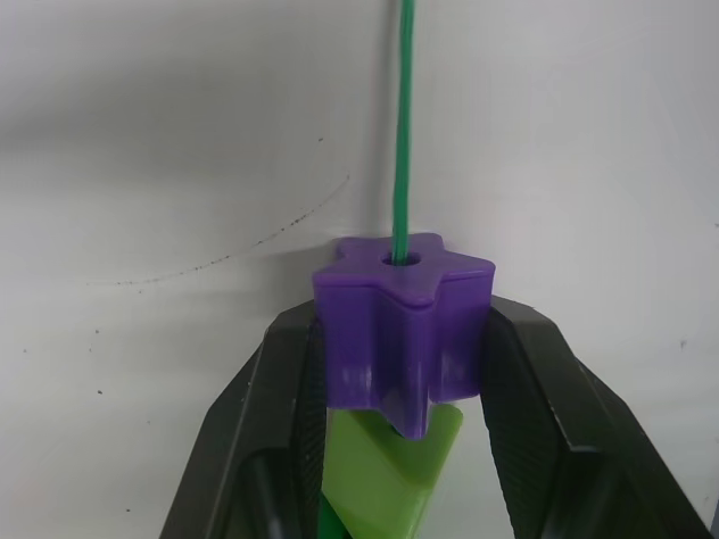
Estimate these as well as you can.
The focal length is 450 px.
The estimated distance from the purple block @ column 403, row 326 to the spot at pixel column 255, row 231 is 4.3 centimetres.
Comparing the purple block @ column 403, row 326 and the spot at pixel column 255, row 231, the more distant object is the spot at pixel column 255, row 231.
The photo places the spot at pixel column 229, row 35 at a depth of 8.4 centimetres.
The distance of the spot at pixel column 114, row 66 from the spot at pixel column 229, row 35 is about 2.3 centimetres.
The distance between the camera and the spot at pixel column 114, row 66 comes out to 8.4 centimetres.
